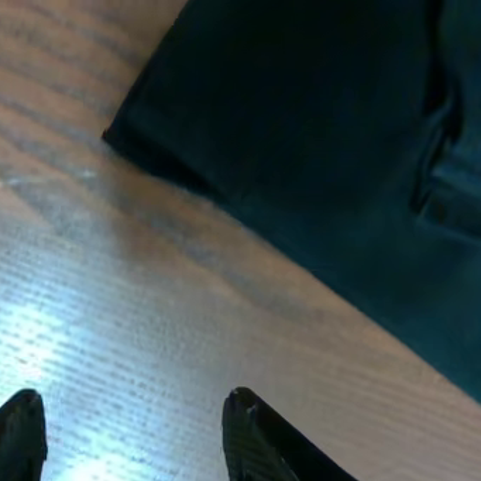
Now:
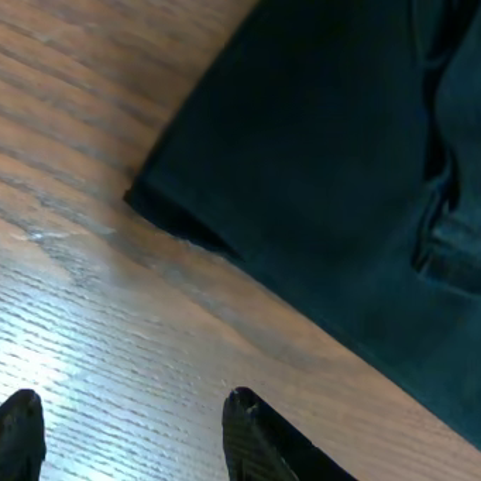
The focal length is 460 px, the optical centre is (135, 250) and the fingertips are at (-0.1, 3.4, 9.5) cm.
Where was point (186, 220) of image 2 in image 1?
[171, 163]
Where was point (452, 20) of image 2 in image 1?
out of view
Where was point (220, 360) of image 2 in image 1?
[208, 311]
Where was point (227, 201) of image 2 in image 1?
[213, 141]
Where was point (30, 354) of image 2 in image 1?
[10, 306]
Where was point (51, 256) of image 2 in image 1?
[29, 202]
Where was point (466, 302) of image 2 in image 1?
[467, 247]
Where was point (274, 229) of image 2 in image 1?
[264, 171]
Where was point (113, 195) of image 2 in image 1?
[92, 136]
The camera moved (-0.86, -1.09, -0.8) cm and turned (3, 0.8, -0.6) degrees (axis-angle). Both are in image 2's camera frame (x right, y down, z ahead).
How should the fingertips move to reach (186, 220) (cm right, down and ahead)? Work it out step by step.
Match in image 1: (171, 163)
Lens distortion: small
Corrected for the turn = (171, 163) rotated by (-3, -0.8, 0.6) degrees = (165, 188)
Parallax in y = 188 - 220 = -32 px
Pixels from centre = 188 - 250 = -62 px
Depth = (focal length * move down - pixels from centre * move ahead) / parallax = (460 * (-1.09) - (-62) * (-0.8)) / (-32) = (-501.4 - 49.6) / (-32) = -551 / (-32) = 17.2 cm
Right of the camera = (x - centre x) * depth / focal length = (186 - 135) * 17.2 / 460 = 1.9 cm
Down from the camera = (y - centre y) * depth / focal length = (220 - 250) * 17.2 / 460 = -1.1 cm
From the fingertips = (right, down, depth) - fingertips = (1.9, -1.1, 17.2) - (-0.1, 3.4, 9.5) = (2.0, -4.5, 7.7) cm
Between the fingers? no
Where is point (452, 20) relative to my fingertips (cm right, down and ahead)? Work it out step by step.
Match in image 1: out of view, so can't triangulate
Depth by eye ≈ 15.8 cm
Right of the camera ≈ 11.1 cm
Down from the camera ≈ -8.0 cm
From the fingertips = (right, down, depth) - fingertips = (11.1, -8.0, 15.8) - (-0.1, 3.4, 9.5) = (11.2, -11.4, 6.3) cm
Between the fingers? no
